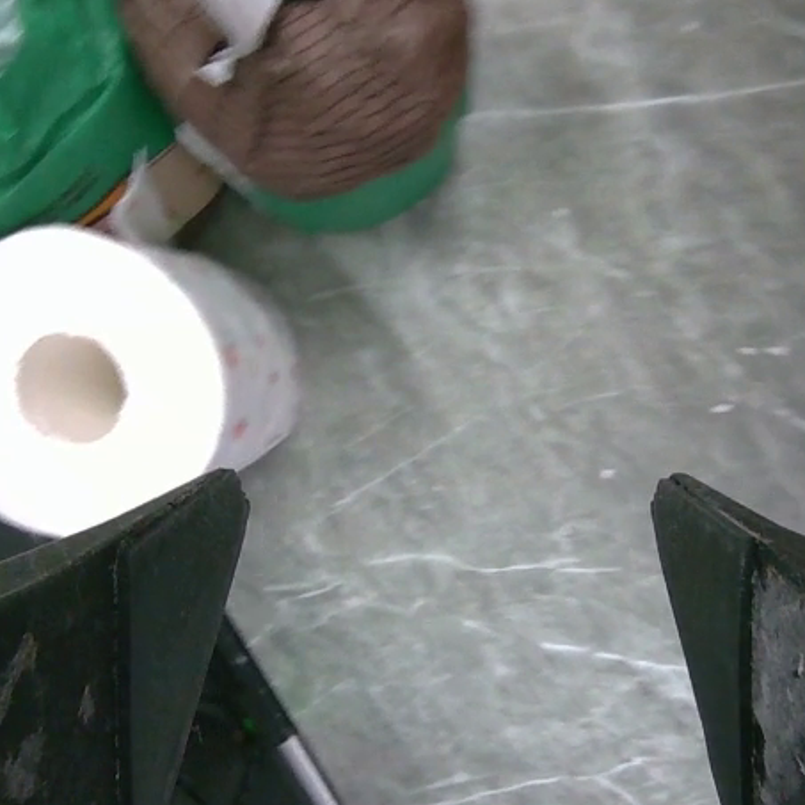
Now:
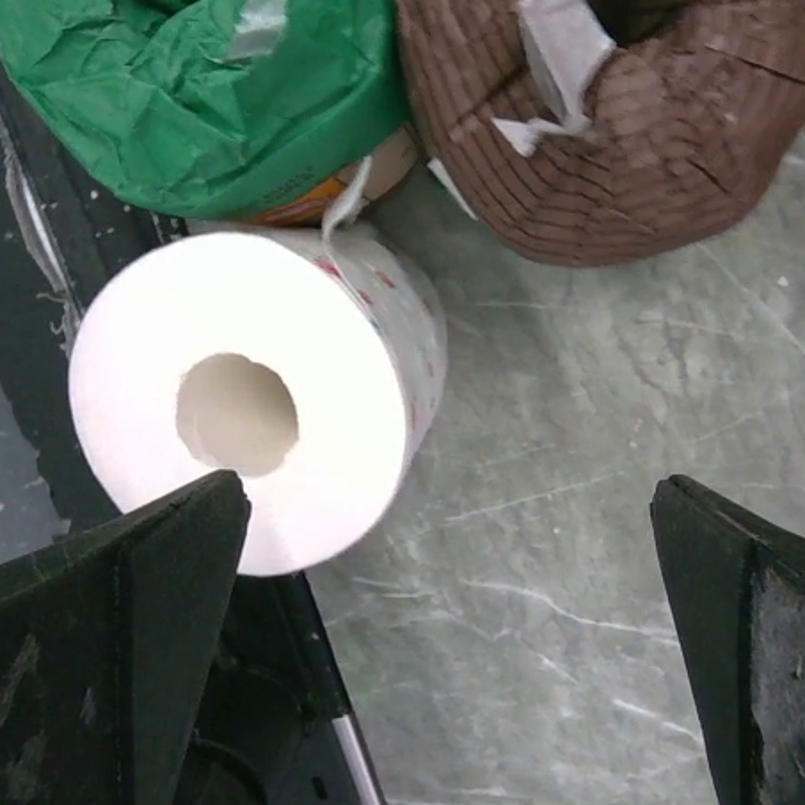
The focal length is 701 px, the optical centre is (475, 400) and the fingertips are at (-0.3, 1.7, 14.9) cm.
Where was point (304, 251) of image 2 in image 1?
[108, 237]
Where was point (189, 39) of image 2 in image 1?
out of view
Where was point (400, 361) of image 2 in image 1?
[205, 309]
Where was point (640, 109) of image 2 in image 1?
[319, 40]
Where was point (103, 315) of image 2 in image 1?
out of view
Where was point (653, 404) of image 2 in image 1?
[486, 346]
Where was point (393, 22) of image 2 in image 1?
[121, 34]
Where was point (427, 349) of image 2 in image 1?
[255, 326]
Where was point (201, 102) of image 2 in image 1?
out of view
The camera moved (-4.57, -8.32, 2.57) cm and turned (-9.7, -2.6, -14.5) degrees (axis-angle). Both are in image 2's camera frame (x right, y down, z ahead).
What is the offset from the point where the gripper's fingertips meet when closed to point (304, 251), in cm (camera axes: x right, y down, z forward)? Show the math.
Same point in image 1: (108, 237)
Lens distortion: small
Corrected for the turn = (108, 237) rotated by (9.7, 2.6, 14.5) degrees = (194, 23)
Disparity in y = 23 - 251 = -228 px
Pixels from centre = 23 - 400 = -377 px
Depth = (focal length * move down - pixels from centre * move ahead) / disparity = (701 * (-8.32) - (-377) * 2.57) / (-228) = (-5832.32 - (-968.89)) / (-228) = -4863.43 / (-228) = 21.3 cm
Right of the camera = (x - centre x) * depth / focal length = (304 - 475) * 21.3 / 701 = -5.2 cm
Down from the camera = (y - centre y) * depth / focal length = (251 - 400) * 21.3 / 701 = -4.5 cm
Offset = (right, down, depth) - fingertips = (-5.2, -4.5, 21.3) - (-0.3, 1.7, 14.9) = (-4.9, -6.2, 6.4) cm
Would the fingertips close on that exact spot? no
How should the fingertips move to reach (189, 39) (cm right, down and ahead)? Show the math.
Same point in image 1: out of view, so can't triangulate
Depth by eye ~ 16.7 cm
Right of the camera = (x - centre x) * depth / focal length = (189 - 475) * 16.7 / 701 = -6.8 cm
Down from the camera = (y - centre y) * depth / focal length = (39 - 400) * 16.7 / 701 = -8.6 cm
Offset = (right, down, depth) - fingertips = (-6.8, -8.6, 16.7) - (-0.3, 1.7, 14.9) = (-6.5, -10.3, 1.8) cm
Would the fingertips close on that exact spot? no
